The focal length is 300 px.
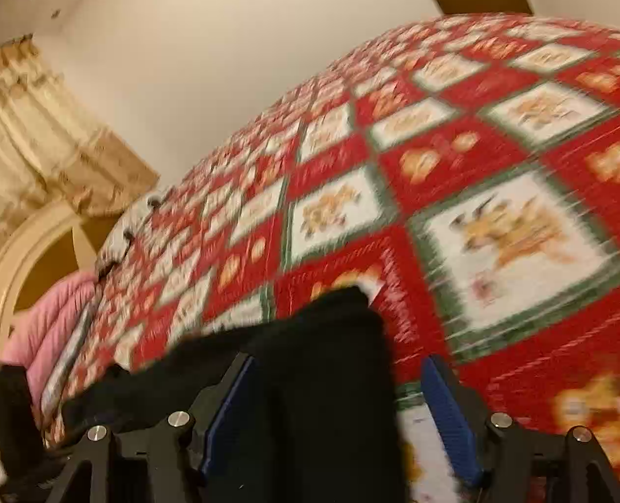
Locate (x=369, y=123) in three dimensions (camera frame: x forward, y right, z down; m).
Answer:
(0.332, 0.068, -0.153)

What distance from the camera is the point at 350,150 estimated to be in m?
0.300

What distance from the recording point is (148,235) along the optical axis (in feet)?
3.097

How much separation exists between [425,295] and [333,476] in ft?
0.304

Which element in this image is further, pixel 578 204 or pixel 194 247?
pixel 194 247

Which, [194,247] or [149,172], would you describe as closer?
[194,247]

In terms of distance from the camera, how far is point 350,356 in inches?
5.09

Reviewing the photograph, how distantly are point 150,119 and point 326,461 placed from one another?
2608 millimetres

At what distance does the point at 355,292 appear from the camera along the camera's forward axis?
6.09 inches

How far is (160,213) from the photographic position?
1.117 m

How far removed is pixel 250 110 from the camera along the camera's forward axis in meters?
2.090

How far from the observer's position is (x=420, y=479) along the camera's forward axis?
0.280ft

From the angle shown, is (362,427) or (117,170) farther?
(117,170)

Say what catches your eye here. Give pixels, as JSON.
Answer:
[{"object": "pink blanket", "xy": [53, 325]}]

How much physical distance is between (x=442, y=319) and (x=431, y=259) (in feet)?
0.115

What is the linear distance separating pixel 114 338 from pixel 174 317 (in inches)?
9.38

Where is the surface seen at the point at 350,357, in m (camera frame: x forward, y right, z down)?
(0.129, 0.018, 0.047)

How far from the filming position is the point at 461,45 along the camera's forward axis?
380 mm
